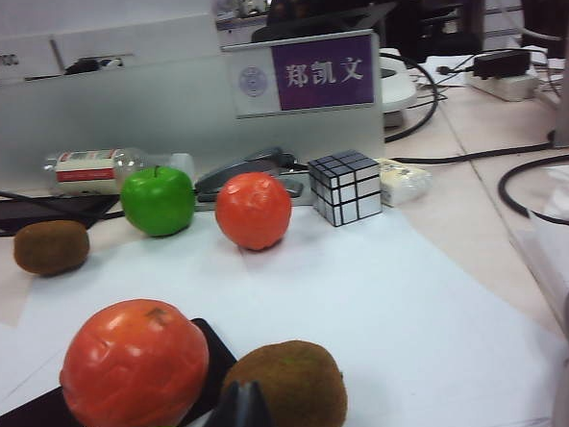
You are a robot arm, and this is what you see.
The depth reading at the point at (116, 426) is 224 mm.
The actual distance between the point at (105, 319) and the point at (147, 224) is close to 244 mm.
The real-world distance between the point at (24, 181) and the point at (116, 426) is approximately 610 mm.
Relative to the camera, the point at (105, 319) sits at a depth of 242 mm.
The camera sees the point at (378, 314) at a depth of 333 mm.
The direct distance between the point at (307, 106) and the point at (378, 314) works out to 320 mm.
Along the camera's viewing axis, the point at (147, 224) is 476 mm out.
